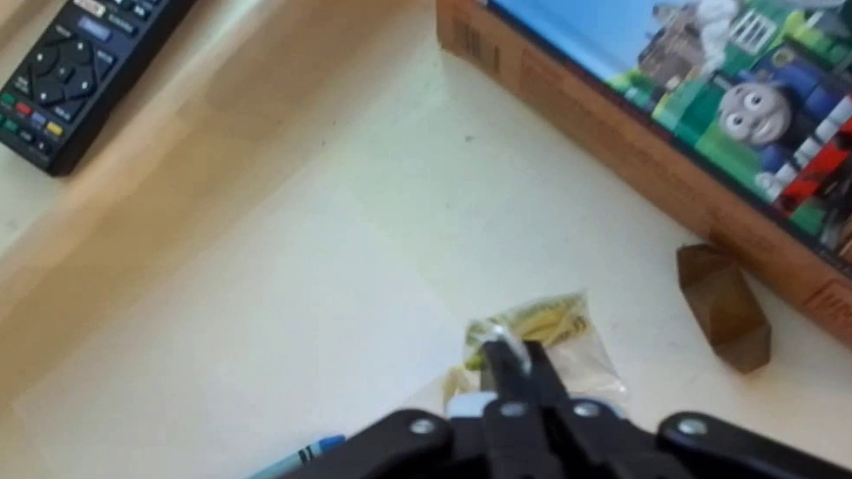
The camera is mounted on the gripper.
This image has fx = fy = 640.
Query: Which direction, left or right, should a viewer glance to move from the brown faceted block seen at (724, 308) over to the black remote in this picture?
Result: left
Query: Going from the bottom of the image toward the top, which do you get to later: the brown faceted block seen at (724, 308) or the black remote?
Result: the black remote
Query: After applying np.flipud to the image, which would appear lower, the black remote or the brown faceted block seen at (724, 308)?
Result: the black remote
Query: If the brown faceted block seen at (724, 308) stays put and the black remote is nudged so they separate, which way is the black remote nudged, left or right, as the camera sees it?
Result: left
